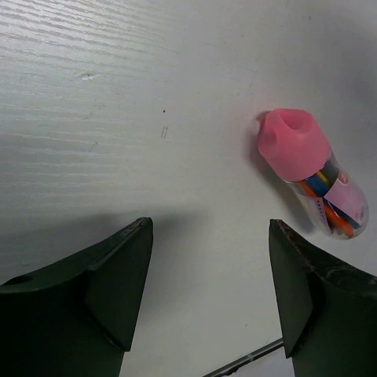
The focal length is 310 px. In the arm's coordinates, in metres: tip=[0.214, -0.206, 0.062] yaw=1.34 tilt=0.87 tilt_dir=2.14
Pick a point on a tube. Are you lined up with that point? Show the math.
Tube: at (313, 176)
Going straight down, the gripper lands at: (159, 199)
Error right in the picture ≈ 0.098 m
Error up in the picture ≈ 0.006 m
Picture right, in the arm's axes = (cos(yaw), sin(yaw)) = (cos(1.34), sin(1.34)) = (0.229, 0.973)
Picture up, in the arm's axes = (-sin(yaw), cos(yaw)) = (-0.973, 0.229)
Move = error right * picture right + error up * picture up = 0.098 * (0.229, 0.973) + 0.006 * (-0.973, 0.229) = (0.017, 0.097) m
Target = tip + move = (0.214, -0.206) + (0.017, 0.097) = (0.231, -0.109) m
Distance to move = sqrt(0.017^2 + 0.097^2) = 0.098 m
Lined up (within 0.02 m)? 0.098 >= 0.02, so no
